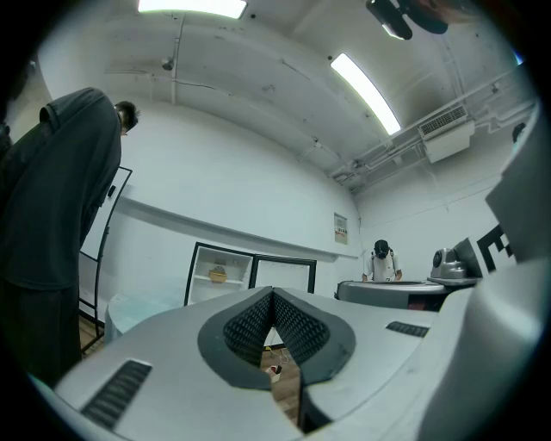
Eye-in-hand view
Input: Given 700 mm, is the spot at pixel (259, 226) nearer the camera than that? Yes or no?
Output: No.
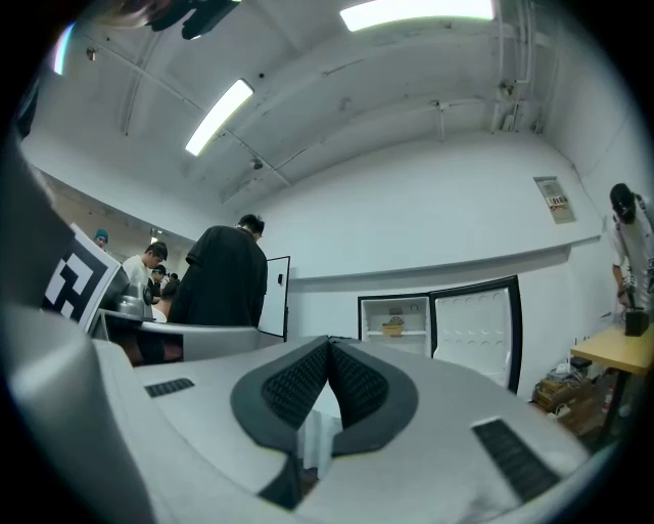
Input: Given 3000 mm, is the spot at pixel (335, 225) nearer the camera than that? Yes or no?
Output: Yes.
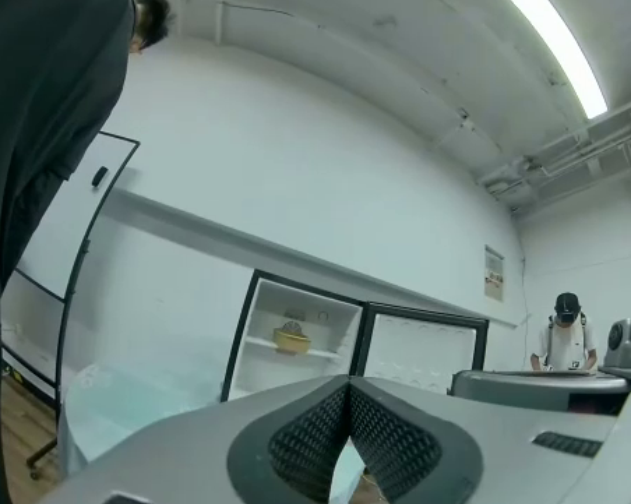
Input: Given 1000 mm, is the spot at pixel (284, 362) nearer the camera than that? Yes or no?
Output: Yes.
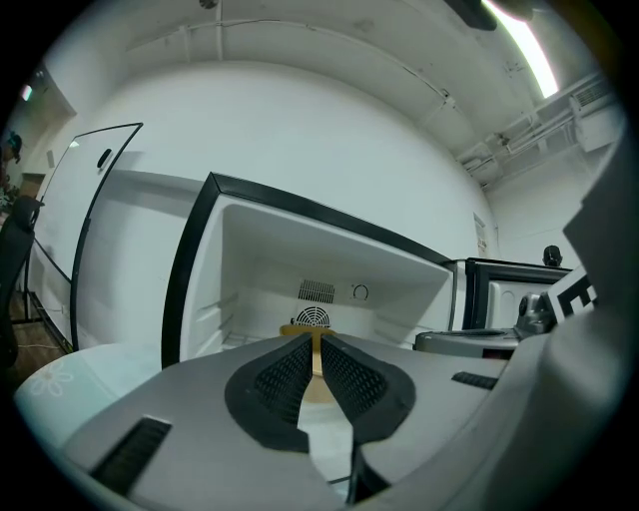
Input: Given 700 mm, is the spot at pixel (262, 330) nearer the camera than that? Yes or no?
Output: Yes.
